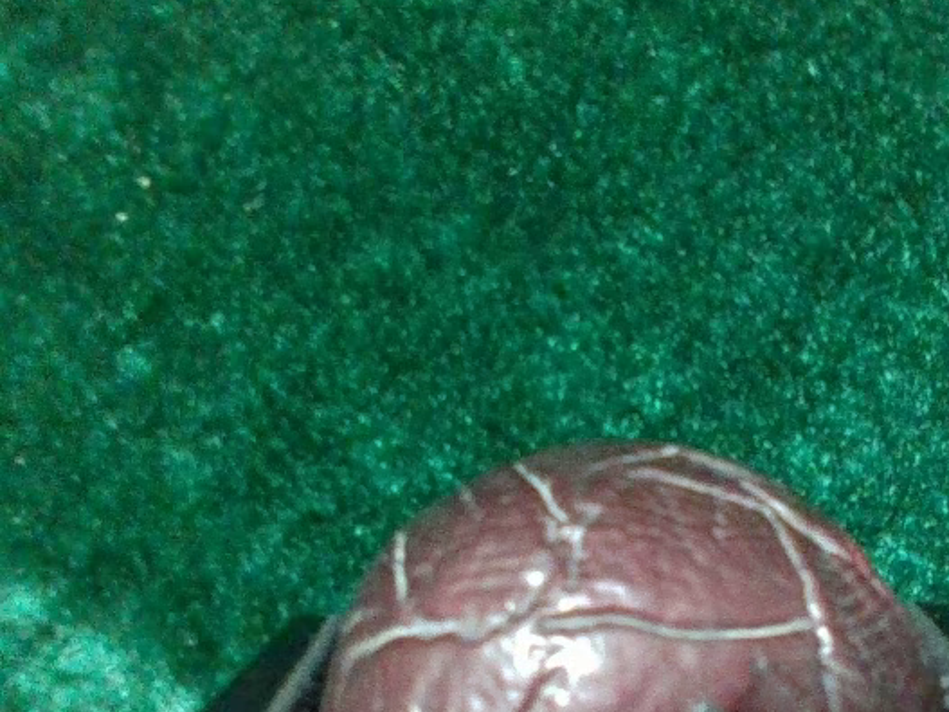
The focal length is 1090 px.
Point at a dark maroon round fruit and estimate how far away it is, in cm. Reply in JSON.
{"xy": [537, 635], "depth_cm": 8.2}
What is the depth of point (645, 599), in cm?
8.3
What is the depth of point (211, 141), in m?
0.131
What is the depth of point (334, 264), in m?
0.133
